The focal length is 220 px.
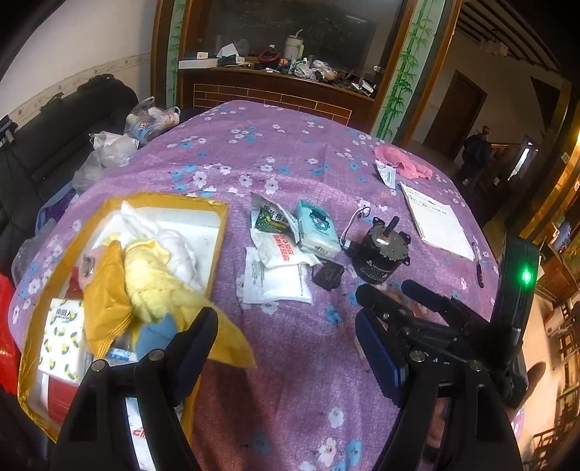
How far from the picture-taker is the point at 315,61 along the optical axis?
903 mm

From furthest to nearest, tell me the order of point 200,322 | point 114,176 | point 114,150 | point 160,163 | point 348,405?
point 114,150
point 160,163
point 114,176
point 348,405
point 200,322

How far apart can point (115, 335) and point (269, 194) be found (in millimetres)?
291

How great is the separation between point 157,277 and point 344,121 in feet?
4.266

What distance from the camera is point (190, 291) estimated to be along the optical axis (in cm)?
15.5

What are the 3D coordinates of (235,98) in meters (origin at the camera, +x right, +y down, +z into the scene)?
(-0.302, -0.898, 1.072)

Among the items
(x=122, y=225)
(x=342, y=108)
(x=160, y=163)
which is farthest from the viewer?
(x=342, y=108)

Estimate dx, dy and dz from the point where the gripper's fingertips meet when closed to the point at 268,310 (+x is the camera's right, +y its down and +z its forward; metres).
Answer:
(-0.018, 0.027, 0.091)

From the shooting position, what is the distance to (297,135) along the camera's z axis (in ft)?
1.734

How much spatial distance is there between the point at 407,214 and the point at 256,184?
30.3cm

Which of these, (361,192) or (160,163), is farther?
(361,192)

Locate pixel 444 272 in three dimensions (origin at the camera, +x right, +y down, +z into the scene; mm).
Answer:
(270, 38, 308)

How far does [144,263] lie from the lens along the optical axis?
14.9 cm

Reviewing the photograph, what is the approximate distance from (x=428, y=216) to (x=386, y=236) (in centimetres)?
26.5

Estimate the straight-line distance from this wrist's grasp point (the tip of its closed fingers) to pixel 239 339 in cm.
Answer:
4.3

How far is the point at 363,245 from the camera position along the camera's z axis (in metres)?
0.264

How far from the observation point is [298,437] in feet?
0.466

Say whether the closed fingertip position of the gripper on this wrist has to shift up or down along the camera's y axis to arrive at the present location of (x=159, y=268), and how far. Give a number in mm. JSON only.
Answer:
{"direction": "up", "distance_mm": 20}

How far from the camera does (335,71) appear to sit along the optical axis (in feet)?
3.132

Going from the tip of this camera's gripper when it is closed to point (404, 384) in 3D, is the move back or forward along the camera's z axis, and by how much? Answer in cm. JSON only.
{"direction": "back", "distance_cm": 7.0}

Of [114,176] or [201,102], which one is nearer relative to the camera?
[114,176]

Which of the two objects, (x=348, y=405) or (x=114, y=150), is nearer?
(x=348, y=405)

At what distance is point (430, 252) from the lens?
1.048ft

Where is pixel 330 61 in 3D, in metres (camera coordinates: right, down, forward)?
(0.257, -1.099, 0.935)

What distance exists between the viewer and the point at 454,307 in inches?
6.75

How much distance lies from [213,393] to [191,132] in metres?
0.517

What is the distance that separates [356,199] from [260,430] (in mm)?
361
